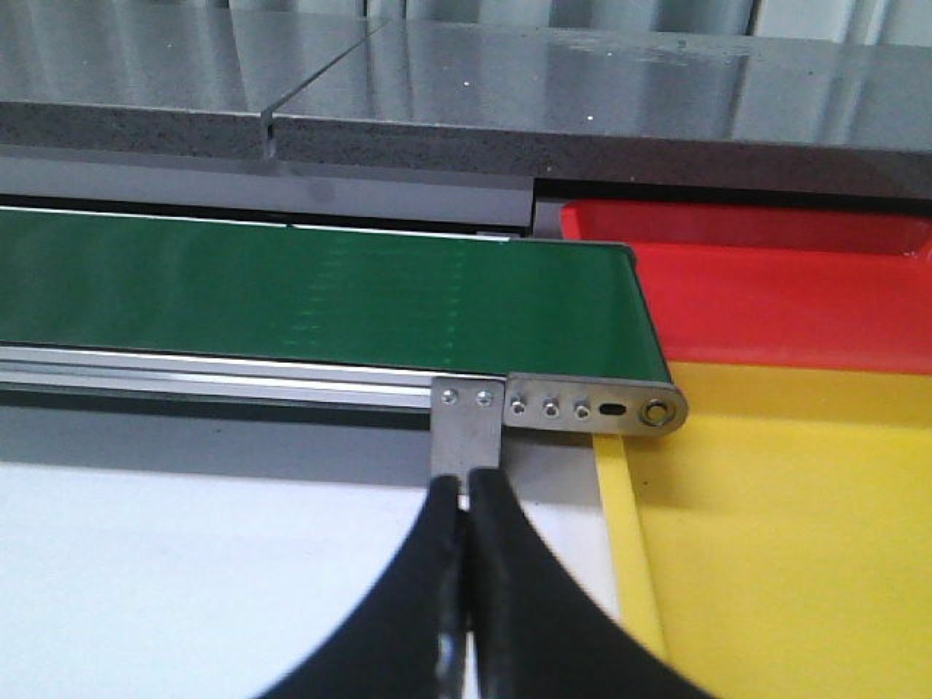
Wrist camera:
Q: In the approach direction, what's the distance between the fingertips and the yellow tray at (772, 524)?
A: 7.4 inches
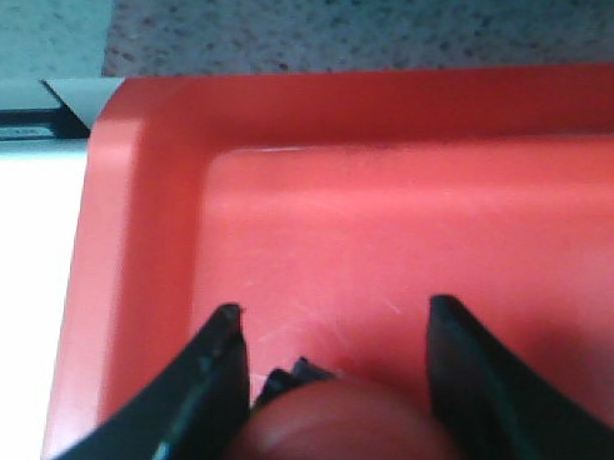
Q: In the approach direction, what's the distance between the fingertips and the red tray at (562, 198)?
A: 2.8 inches
